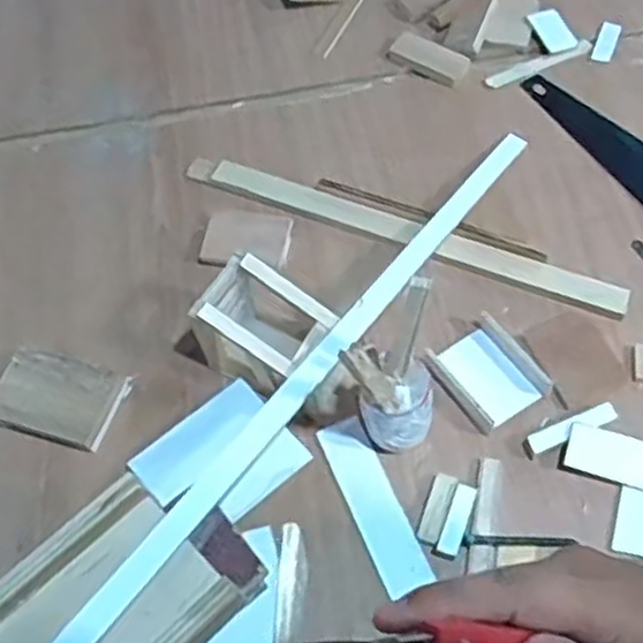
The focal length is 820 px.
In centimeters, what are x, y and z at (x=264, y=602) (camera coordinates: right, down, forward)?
(-4.4, 22.3, 65.6)

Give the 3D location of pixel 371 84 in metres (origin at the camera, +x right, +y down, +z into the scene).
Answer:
(0.063, -0.291, 1.002)

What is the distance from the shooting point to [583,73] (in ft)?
3.196

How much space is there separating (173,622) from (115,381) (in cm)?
28.5

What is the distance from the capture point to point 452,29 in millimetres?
1014

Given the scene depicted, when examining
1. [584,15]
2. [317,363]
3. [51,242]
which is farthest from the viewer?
[584,15]

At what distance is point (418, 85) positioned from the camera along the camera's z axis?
3.246 ft

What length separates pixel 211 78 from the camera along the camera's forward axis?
40.58 inches

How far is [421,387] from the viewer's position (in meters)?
0.734

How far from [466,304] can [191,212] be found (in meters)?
0.326

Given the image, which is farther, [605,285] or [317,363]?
[605,285]

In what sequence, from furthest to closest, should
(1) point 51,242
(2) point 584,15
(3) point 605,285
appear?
(2) point 584,15 > (1) point 51,242 > (3) point 605,285

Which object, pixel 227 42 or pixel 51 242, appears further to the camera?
pixel 227 42

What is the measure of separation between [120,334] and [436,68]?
49.7 centimetres

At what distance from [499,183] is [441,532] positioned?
1.285 feet

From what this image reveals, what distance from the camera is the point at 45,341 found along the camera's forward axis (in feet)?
2.844

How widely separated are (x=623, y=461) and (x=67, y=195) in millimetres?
670

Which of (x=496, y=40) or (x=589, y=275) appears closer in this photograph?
(x=589, y=275)

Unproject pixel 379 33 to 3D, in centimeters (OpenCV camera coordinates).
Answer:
(7.7, -37.3, 105.5)

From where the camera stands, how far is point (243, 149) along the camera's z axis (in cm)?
95.5

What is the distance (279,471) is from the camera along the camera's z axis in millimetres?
741

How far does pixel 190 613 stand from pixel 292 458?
0.186m

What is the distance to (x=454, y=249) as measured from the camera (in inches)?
33.54
